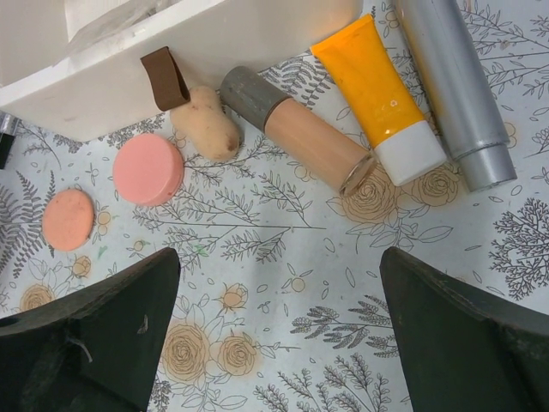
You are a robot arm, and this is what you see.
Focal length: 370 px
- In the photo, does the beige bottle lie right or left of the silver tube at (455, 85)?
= left
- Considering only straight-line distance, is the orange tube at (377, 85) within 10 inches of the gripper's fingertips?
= yes
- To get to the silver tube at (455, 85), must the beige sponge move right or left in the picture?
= right
